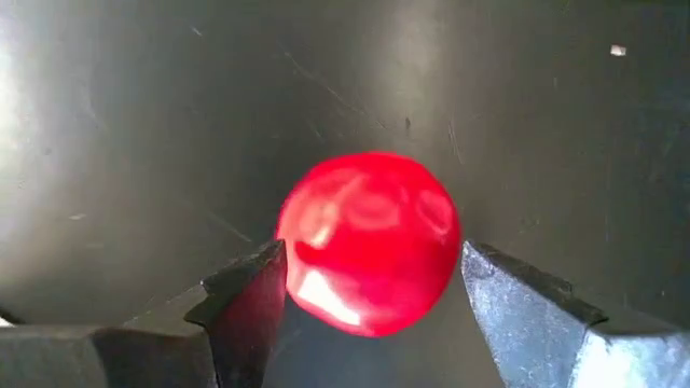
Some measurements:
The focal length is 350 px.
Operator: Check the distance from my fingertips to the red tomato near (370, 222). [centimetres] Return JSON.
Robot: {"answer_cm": 1.3}
